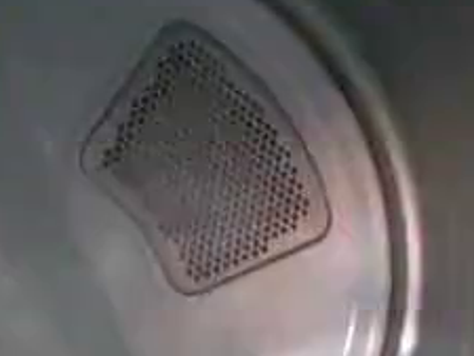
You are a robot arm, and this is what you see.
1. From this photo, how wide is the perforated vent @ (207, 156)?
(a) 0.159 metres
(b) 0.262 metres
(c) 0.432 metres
(a) 0.159 metres
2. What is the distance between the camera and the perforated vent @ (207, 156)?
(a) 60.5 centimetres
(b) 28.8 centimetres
(a) 60.5 centimetres
